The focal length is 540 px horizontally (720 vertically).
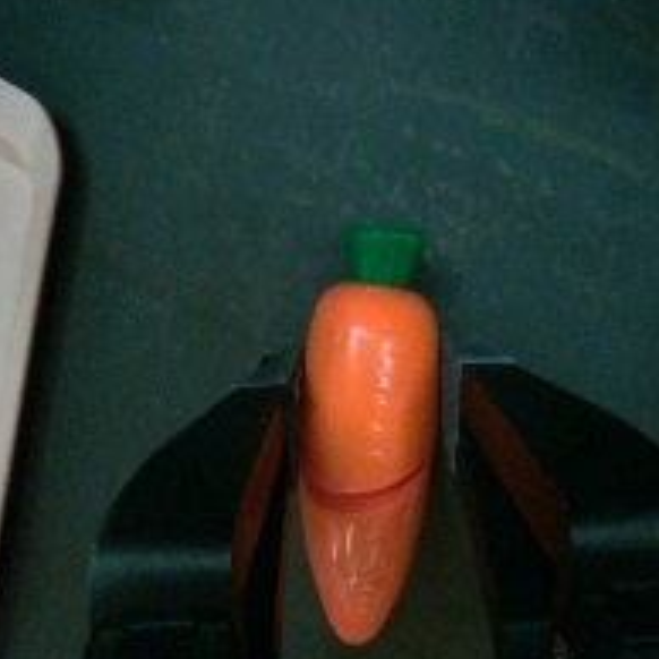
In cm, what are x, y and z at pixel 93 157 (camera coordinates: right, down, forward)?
(-7.3, -4.0, 16.5)

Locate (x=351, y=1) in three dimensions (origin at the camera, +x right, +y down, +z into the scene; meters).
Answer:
(0.006, -0.068, 0.144)

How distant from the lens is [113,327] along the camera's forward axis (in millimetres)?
169

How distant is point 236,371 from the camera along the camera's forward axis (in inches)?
6.33

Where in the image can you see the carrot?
(378, 456)

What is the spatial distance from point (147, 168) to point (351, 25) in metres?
0.069

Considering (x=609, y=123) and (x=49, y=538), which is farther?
(x=49, y=538)

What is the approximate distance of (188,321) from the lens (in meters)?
0.163

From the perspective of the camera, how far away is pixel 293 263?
15.4 centimetres

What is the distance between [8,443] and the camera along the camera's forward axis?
17.6 centimetres

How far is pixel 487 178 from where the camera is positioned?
13.9 cm

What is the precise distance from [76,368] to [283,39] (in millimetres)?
102

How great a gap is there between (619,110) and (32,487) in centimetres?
19.7

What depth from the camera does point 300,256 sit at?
153 mm

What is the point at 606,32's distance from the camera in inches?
5.12

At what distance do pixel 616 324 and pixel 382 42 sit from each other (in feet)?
0.274
